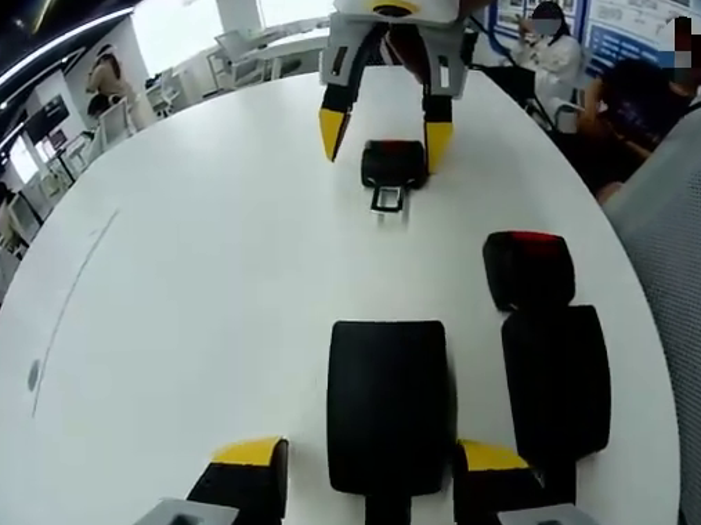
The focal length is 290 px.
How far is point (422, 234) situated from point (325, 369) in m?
0.113

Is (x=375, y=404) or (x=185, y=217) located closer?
(x=375, y=404)

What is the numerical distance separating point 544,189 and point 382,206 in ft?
0.518

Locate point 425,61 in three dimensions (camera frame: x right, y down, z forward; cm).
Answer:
(5.6, -16.4, 19.0)

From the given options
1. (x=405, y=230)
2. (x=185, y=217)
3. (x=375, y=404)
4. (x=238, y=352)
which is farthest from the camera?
(x=185, y=217)

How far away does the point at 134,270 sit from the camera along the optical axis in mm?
224

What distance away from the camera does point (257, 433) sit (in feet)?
0.432

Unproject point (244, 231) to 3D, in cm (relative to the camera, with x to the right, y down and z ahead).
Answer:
(-8.6, -2.7, 22.7)

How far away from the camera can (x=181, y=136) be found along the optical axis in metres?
0.436

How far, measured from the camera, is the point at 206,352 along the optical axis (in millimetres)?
164

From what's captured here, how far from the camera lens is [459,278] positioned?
176mm

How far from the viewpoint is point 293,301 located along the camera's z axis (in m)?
0.179

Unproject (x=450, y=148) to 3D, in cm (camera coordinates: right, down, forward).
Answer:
(9.9, -11.9, 27.3)

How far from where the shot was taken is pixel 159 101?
2.839 meters

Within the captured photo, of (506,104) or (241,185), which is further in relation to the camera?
(506,104)

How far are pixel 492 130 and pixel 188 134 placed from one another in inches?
18.84

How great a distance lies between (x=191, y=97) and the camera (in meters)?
3.233

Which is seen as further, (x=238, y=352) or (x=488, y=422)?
(x=238, y=352)

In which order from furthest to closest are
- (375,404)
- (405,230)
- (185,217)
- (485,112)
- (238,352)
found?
1. (485,112)
2. (185,217)
3. (405,230)
4. (238,352)
5. (375,404)

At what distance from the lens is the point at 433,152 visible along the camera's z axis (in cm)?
22.7

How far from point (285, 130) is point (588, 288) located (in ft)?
1.188

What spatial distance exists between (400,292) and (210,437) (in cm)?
14.3

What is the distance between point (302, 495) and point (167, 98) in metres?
4.347
